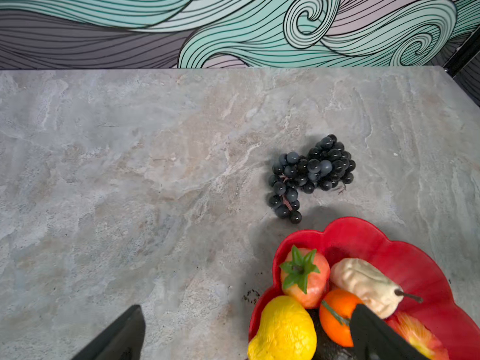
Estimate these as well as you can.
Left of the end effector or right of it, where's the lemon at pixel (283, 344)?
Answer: Right for the lemon at pixel (283, 344).
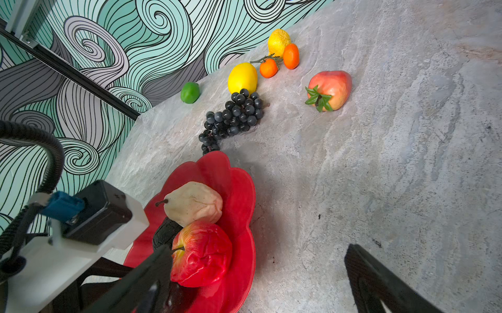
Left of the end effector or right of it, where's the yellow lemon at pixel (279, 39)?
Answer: Right for the yellow lemon at pixel (279, 39).
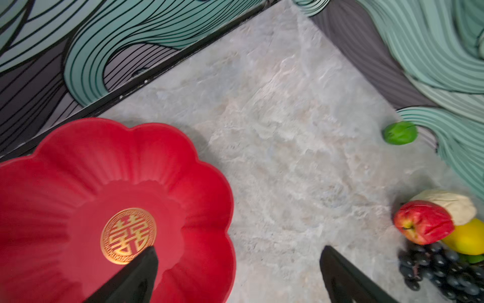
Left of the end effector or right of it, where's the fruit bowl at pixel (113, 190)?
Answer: Left for the fruit bowl at pixel (113, 190).
